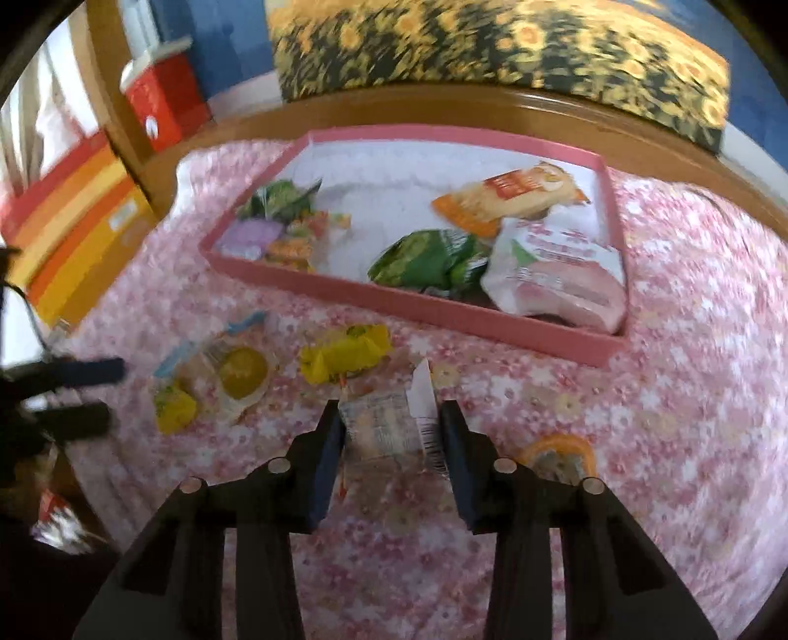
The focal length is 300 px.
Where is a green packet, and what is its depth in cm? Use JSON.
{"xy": [428, 259], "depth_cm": 13.9}
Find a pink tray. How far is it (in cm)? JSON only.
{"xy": [419, 307], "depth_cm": 14.1}
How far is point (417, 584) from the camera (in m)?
0.09
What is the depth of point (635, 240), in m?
0.16
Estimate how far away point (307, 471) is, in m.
0.08
